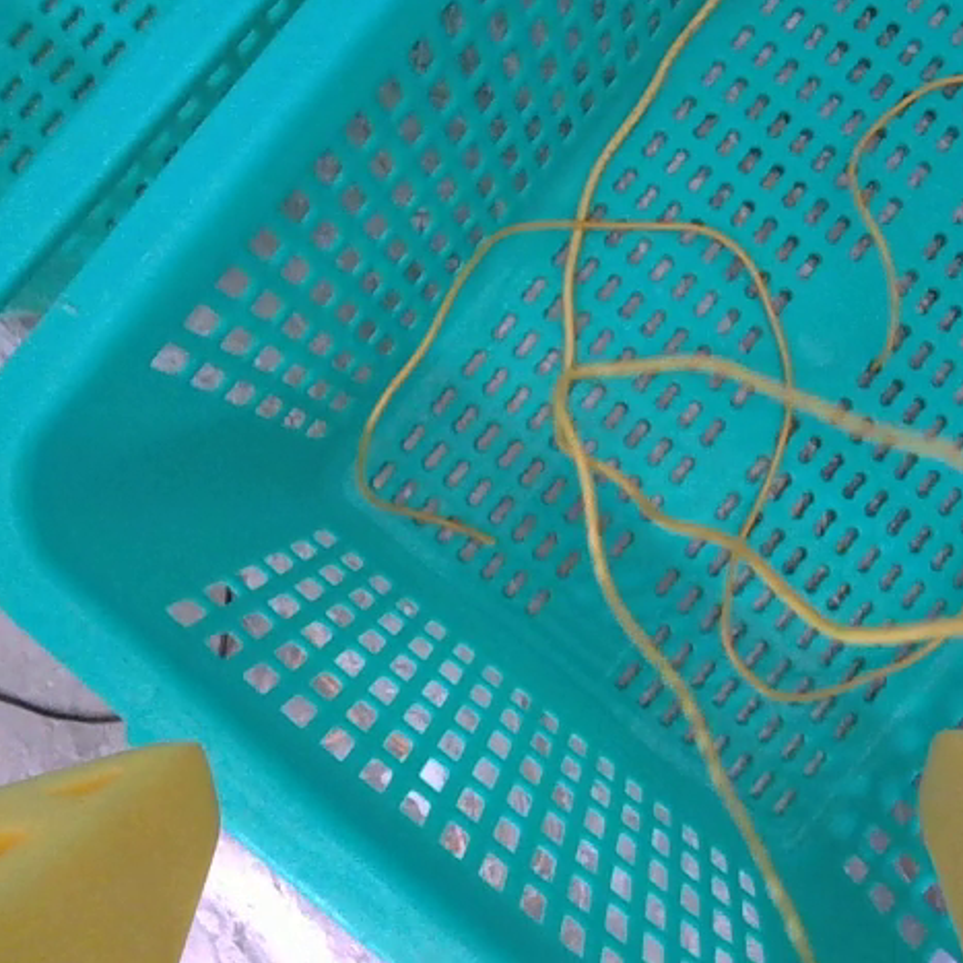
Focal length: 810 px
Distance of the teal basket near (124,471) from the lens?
roughly 7 in
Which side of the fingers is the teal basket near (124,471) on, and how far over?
left: 4 in
